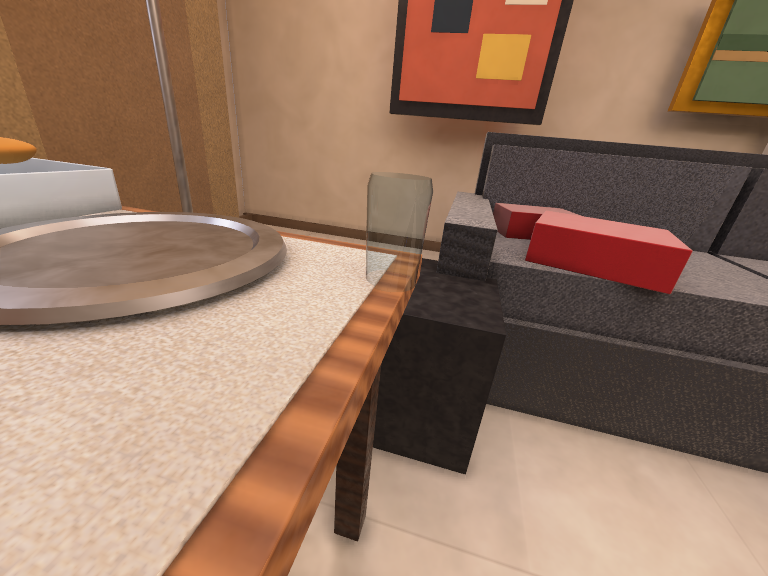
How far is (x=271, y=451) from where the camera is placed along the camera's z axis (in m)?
0.20

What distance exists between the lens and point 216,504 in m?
0.17

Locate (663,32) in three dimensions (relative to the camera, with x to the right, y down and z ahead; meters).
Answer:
(1.902, -1.738, 2.156)

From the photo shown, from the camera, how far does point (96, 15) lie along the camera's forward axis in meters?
1.58

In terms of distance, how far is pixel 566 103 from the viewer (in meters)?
2.44

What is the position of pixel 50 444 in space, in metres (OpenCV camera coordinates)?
(-0.195, 0.091, 0.185)

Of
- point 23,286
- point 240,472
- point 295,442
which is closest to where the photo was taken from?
point 240,472

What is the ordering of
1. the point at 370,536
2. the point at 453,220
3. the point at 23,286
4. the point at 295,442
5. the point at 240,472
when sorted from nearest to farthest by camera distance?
the point at 240,472 < the point at 295,442 < the point at 23,286 < the point at 370,536 < the point at 453,220

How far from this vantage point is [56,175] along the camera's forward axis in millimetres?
559

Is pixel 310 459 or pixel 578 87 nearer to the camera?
pixel 310 459

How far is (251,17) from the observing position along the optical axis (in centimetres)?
276.1

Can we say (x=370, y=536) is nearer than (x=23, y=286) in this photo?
No

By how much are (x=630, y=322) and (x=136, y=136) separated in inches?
103.56

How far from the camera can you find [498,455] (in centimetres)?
106.7

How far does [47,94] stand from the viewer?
57.47 inches

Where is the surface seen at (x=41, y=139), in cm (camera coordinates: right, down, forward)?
(-158.7, -68.8, 146.8)

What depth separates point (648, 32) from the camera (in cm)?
217.4

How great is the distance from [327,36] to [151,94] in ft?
5.01

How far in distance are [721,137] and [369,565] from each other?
3.39m

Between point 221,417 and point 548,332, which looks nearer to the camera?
point 221,417

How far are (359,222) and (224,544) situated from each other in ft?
10.45

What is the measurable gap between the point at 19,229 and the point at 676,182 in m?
2.11

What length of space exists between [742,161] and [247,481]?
7.353ft
